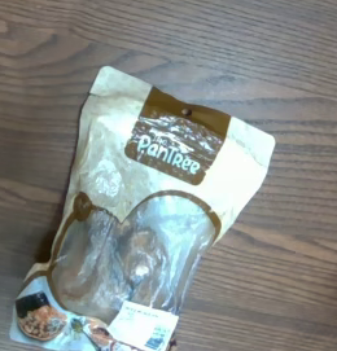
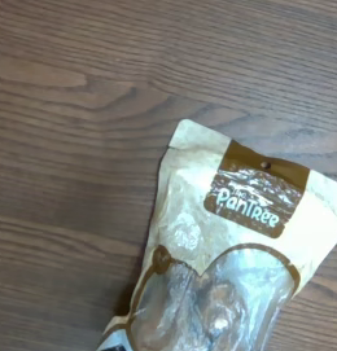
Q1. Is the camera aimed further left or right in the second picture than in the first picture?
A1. Left

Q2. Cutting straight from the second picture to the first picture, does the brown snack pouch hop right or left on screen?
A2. Left

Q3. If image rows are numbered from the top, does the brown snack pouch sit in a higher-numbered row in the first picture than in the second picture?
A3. No

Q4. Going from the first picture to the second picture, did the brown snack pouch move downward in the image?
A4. Yes

